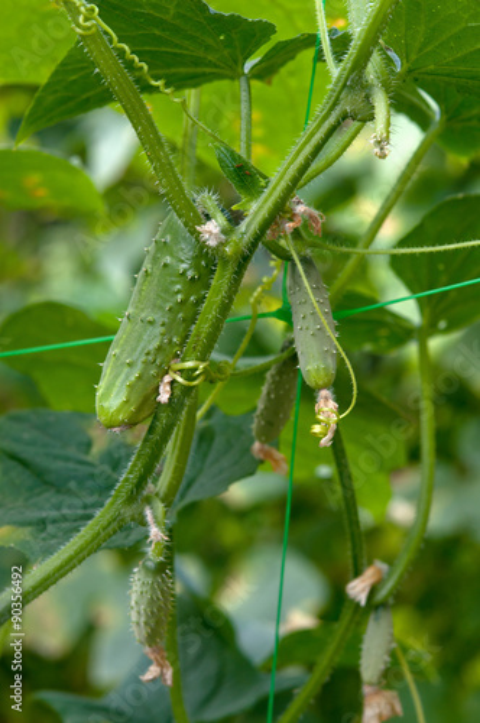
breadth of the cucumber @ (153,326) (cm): 2.6
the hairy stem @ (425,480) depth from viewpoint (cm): 60.2
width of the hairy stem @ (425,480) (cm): 0.5
